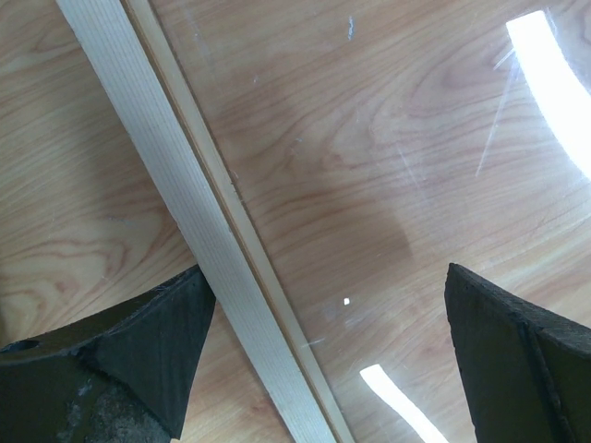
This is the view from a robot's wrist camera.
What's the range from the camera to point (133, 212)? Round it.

Around 15 cm.

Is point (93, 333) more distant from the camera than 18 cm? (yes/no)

No.

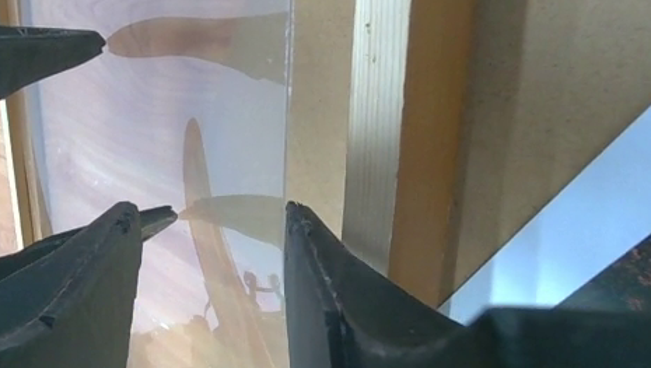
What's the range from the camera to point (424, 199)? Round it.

Around 15 cm.

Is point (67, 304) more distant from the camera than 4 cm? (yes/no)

Yes.

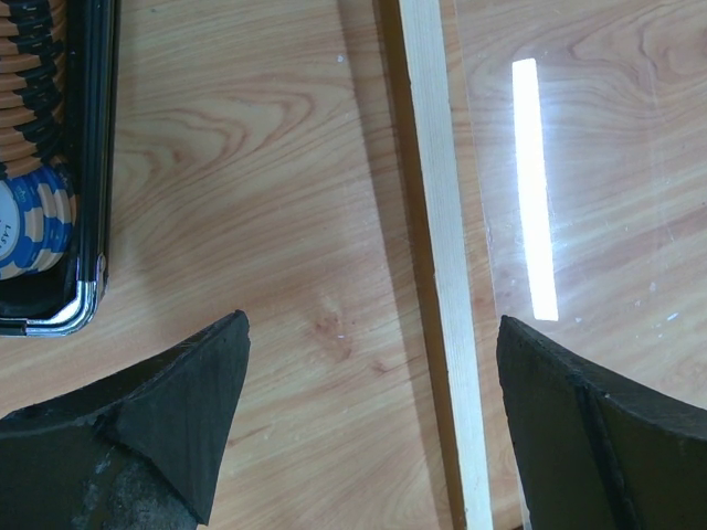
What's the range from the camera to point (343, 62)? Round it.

Around 19 cm.

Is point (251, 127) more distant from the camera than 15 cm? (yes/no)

Yes.

